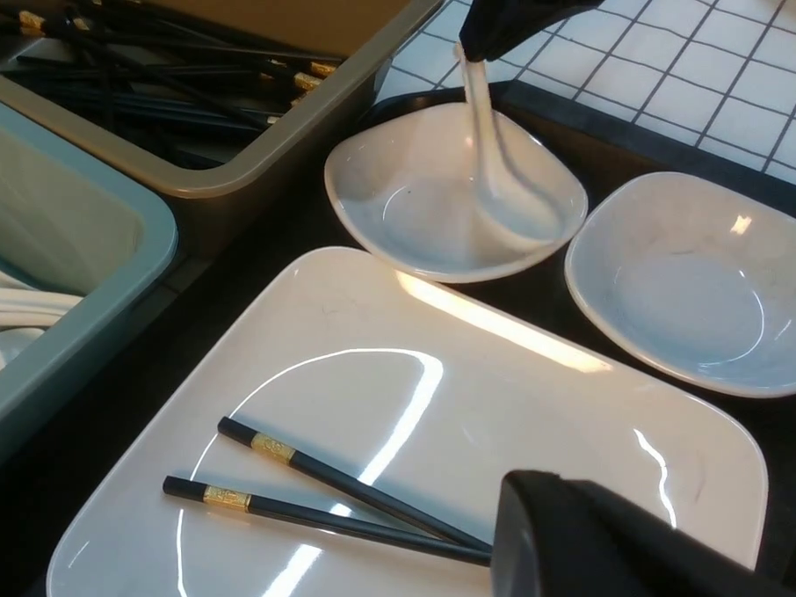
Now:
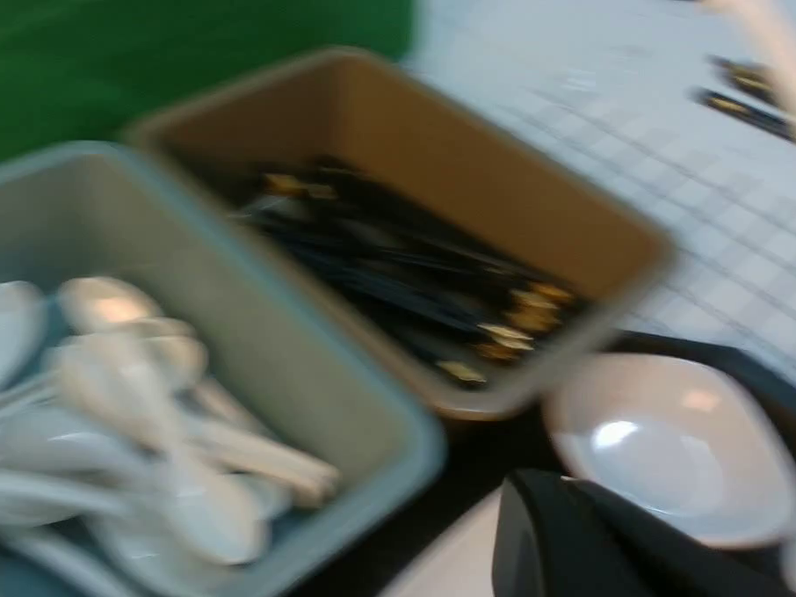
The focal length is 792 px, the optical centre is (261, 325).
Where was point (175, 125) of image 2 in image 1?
out of view
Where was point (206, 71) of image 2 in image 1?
out of view
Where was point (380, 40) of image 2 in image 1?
out of view
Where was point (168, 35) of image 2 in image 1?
out of view
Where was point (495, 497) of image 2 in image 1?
on the gripper
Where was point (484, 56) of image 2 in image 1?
out of view
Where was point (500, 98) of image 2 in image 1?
out of view
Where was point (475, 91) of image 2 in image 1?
out of view
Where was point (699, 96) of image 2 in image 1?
out of view
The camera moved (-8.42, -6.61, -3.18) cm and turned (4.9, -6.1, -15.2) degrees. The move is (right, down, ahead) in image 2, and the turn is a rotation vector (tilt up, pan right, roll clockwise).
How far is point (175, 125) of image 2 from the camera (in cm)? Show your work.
Match in image 1: out of view, so can't triangulate
Estimated depth ≈ 52.6 cm
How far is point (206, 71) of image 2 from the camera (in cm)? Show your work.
Match in image 1: out of view, so can't triangulate
Estimated depth ≈ 55.1 cm
